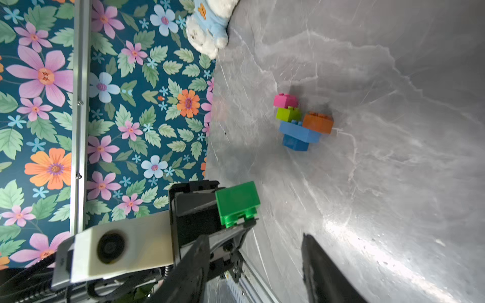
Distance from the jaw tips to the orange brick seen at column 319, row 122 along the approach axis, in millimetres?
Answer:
169
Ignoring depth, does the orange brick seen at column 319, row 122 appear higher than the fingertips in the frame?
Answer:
yes
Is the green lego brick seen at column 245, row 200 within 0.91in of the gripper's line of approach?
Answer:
yes
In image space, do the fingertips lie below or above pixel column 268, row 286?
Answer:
above
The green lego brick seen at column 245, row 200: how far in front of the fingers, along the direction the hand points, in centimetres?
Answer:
4.4
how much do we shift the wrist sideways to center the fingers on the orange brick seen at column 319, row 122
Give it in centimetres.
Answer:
9.5 right
